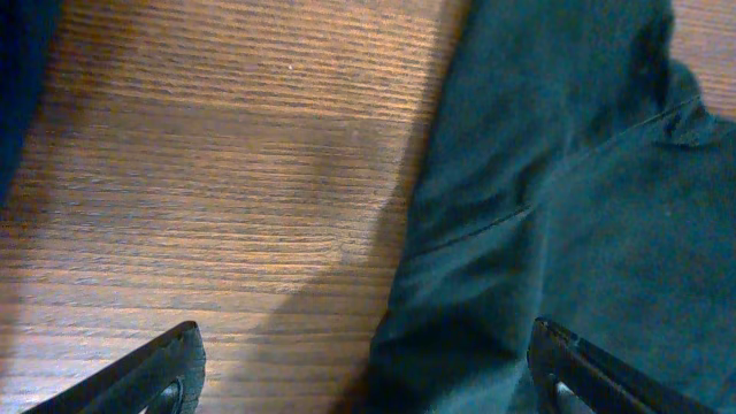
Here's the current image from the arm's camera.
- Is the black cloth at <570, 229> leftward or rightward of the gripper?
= right
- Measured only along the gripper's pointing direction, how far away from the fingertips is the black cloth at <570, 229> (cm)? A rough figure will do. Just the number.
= 6
